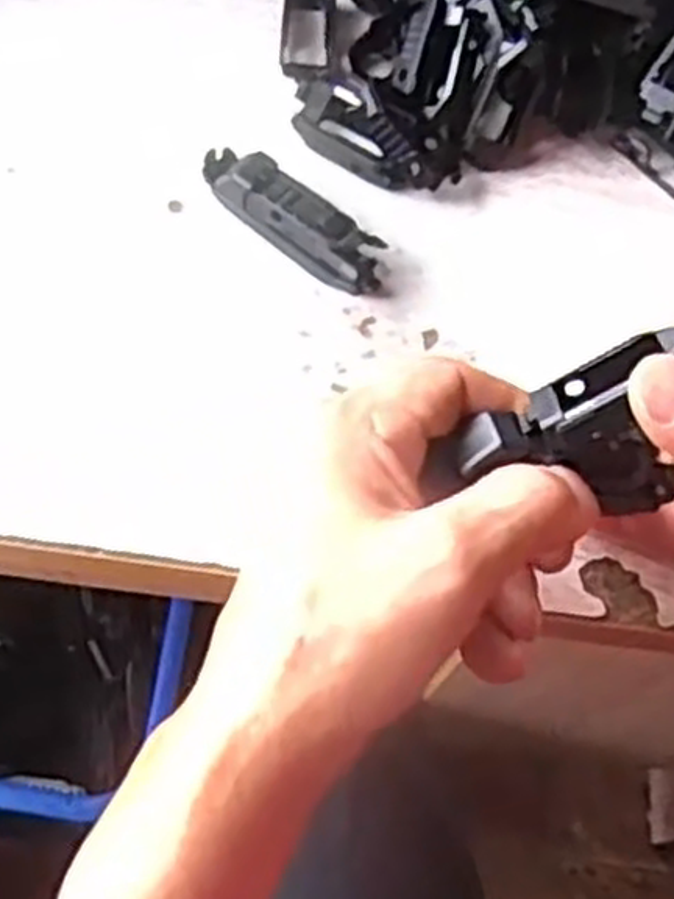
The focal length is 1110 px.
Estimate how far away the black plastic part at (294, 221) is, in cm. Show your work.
Opposite edges: (205, 155), (381, 287)
True size ≈ 8.1 cm
Size in the image = √((381 - 205)² + (287 - 155)²) = 220 px
Depth = focal length · true size / size in the image = 1110 · 8.1 / 220 = 40.9 cm
